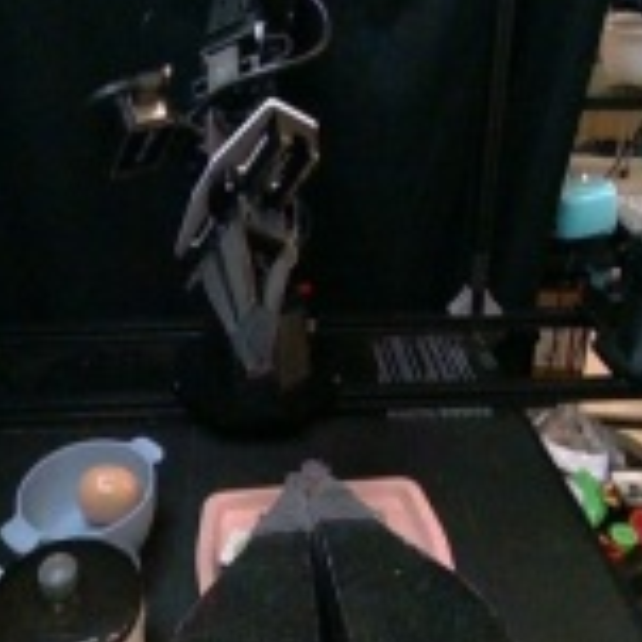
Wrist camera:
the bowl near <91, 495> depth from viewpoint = 58.9cm
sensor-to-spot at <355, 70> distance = 92.3cm
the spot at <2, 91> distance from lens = 91.4cm
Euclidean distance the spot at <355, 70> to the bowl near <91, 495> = 55.8cm
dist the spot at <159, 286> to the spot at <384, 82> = 39.7cm
